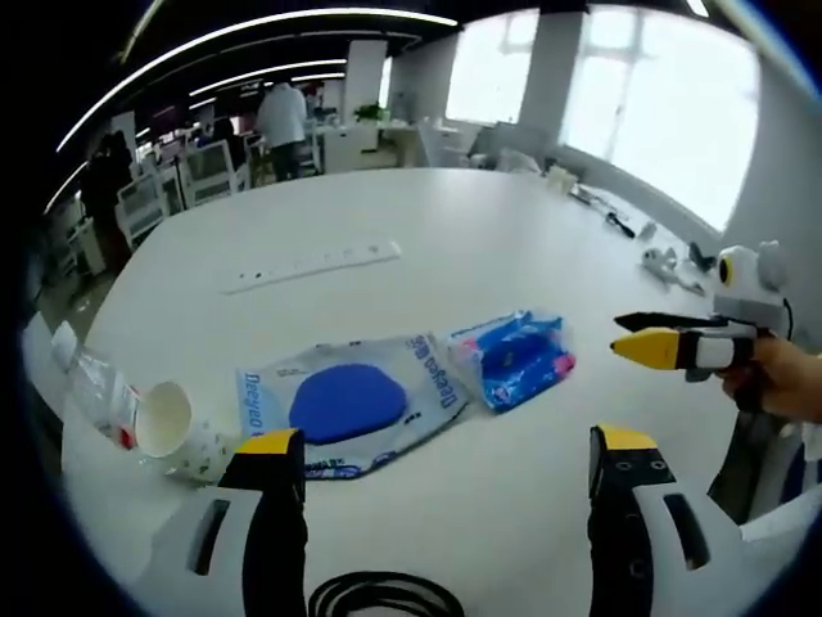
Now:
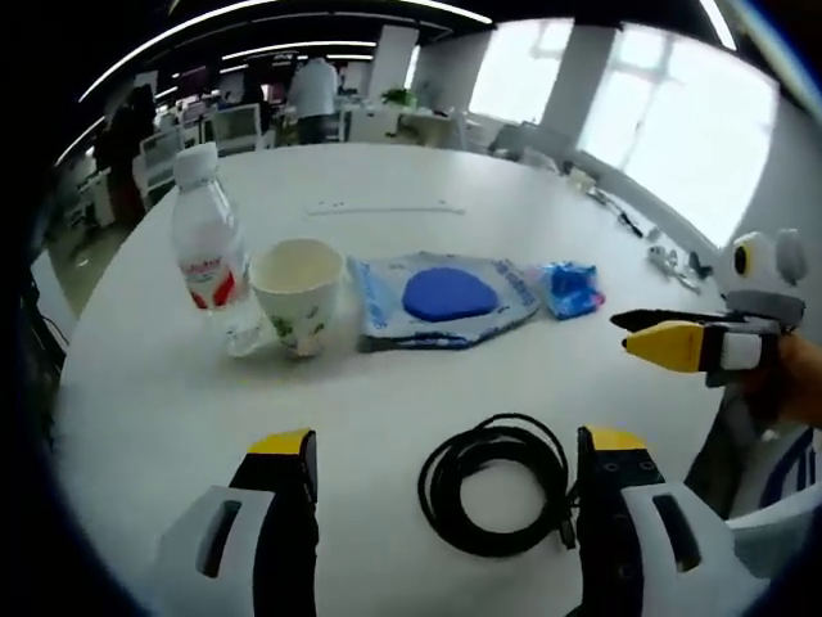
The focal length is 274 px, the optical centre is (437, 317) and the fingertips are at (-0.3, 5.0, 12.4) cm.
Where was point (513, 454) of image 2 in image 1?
[399, 602]
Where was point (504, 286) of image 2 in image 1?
[420, 378]
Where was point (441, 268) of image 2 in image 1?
[338, 365]
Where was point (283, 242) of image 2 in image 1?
[154, 386]
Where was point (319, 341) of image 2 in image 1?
[210, 474]
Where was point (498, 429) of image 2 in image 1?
[385, 574]
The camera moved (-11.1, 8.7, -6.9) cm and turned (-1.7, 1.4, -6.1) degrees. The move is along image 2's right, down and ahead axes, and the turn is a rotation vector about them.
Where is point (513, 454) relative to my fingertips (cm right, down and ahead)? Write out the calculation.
In image 1: (399, 602)
Lens distortion: too large to triangulate
Estimated depth ~ 18.8 cm
Right of the camera ~ 5.9 cm
Down from the camera ~ 10.6 cm
Offset = (right, down, depth) - fingertips = (5.9, 10.6, 18.8) - (-0.3, 5.0, 12.4) = (6.2, 5.6, 6.4) cm
If I closed now, would that point be between the fingertips? no
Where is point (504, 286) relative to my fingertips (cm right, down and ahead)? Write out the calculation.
In image 1: (420, 378)
Lens distortion: small
Corrected for the turn = (420, 378) rotated by (1.7, -1.4, 6.1) degrees = (407, 367)
Shift in x = 407 - 504 = -97 px
Pixels from centre = 407 - 437 = -30 px
Depth = (focal length * move right - pixels from centre * move ahead) / shift = (274 * (-11.1) - (-30) * (-6.9)) / (-97) = (-3041.4 - 207) / (-97) = -3248.4 / (-97) = 33.5 cm
Right of the camera ~ 8.3 cm
Down from the camera ~ -4.0 cm
Offset = (right, down, depth) - fingertips = (8.3, -4.0, 33.5) - (-0.3, 5.0, 12.4) = (8.6, -9.0, 21.1) cm
If I closed now, would that point be between the fingertips? no
